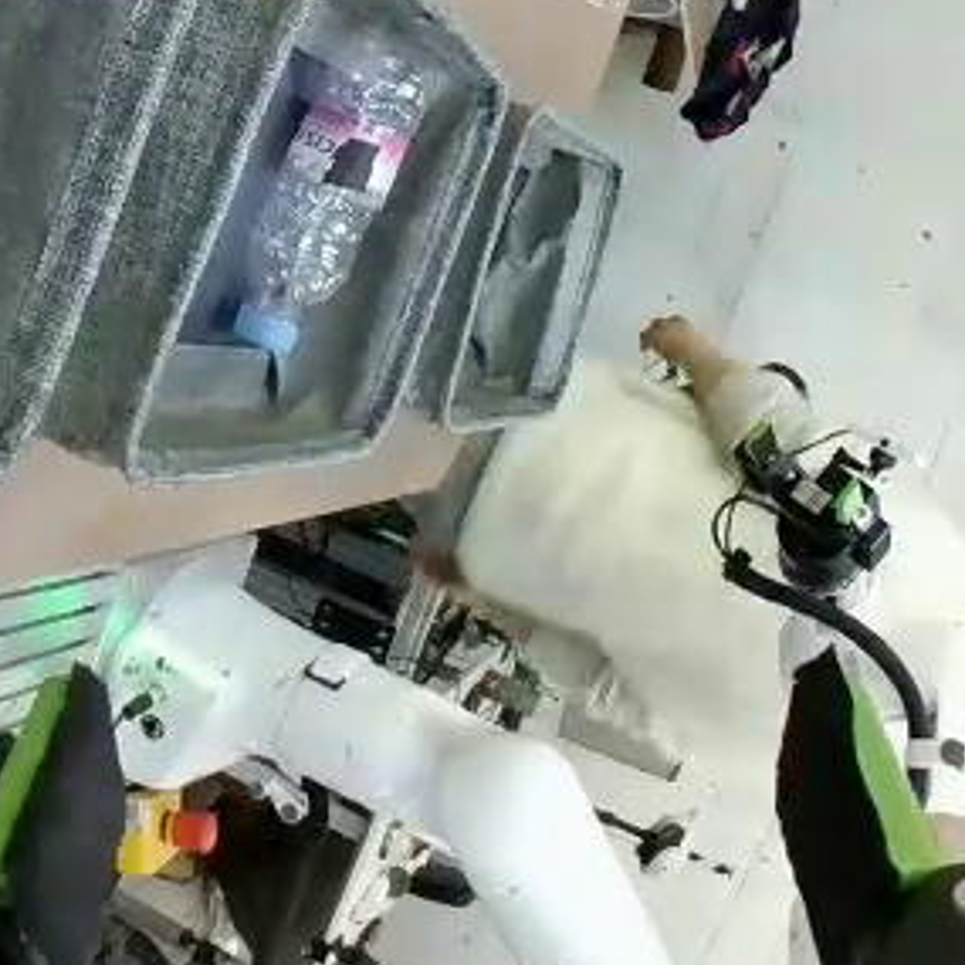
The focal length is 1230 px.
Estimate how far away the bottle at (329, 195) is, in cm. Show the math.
True size ~ 5.2 cm
Opposite edges: (276, 179), (376, 211)
Apparent size = sqrt((376 - 276)**2 + (211 - 179)**2) = 105 px
Distance = focal length * true size / apparent size = 1230 * 5.2 / 105 = 60.9 cm
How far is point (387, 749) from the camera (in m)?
0.935
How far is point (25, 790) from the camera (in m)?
0.123
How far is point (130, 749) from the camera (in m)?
0.996
